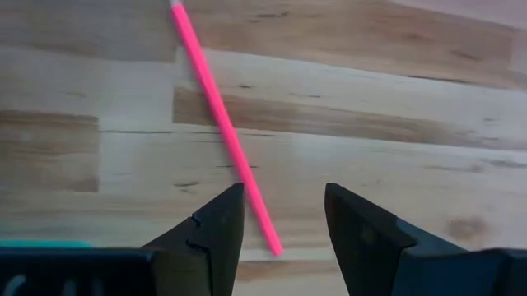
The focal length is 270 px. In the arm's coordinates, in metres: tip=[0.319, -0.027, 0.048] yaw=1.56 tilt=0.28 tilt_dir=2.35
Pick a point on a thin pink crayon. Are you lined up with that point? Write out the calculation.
Thin pink crayon: at (218, 116)
Going straight down, the gripper lands at: (261, 165)
Gap right in the picture ≈ -0.026 m
Gap up in the picture ≈ 0.032 m
Picture right, in the arm's axes = (cos(yaw), sin(yaw)) = (cos(1.56), sin(1.56)) = (0.011, 1.000)
Picture up, in the arm's axes = (-sin(yaw), cos(yaw)) = (-1.000, 0.011)
Move = gap right × picture right + gap up × picture up = -0.026 × (0.011, 1.000) + 0.032 × (-1.000, 0.011) = (-0.032, -0.026) m
Goal = tip + move = (0.319, -0.027) + (-0.032, -0.026) = (0.287, -0.053) m
Distance to move = √((-0.032)² + (-0.026)²) = 0.041 m
Lined up (within 0.02 m)? 0.041 ≥ 0.02, so no
